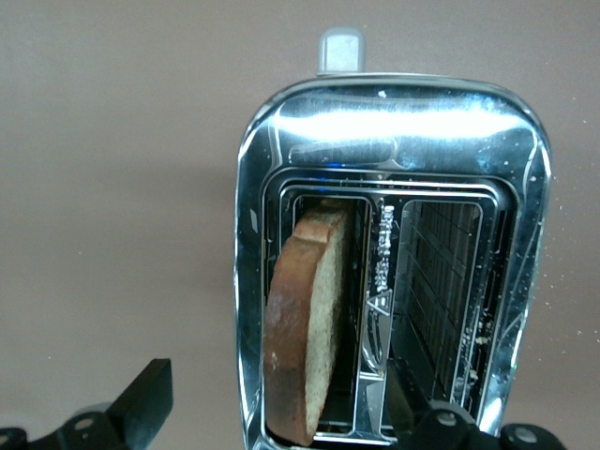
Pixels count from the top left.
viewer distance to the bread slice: 14.5 cm
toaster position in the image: [389, 127]
